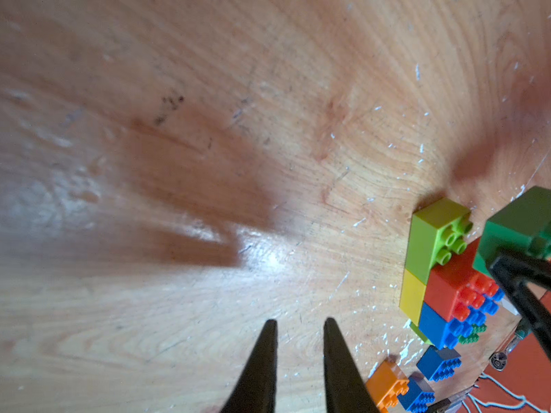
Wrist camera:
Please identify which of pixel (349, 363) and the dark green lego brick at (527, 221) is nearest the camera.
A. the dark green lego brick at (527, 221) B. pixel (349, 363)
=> B
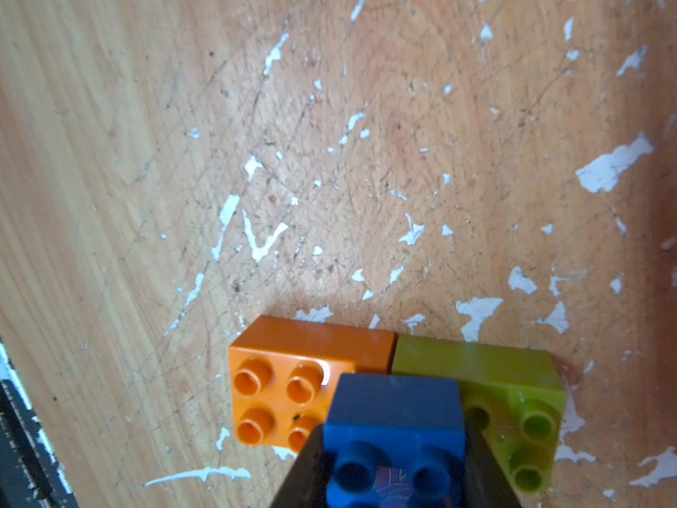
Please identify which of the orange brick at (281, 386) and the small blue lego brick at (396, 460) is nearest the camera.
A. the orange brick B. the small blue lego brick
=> B
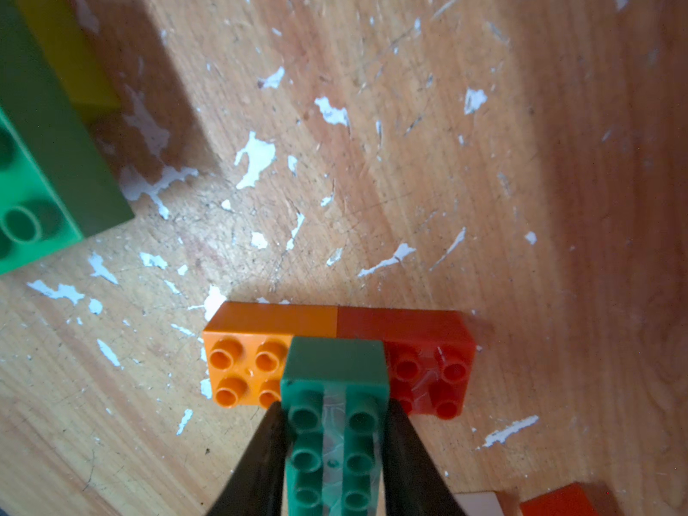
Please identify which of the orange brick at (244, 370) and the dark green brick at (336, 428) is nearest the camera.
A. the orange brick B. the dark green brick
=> B
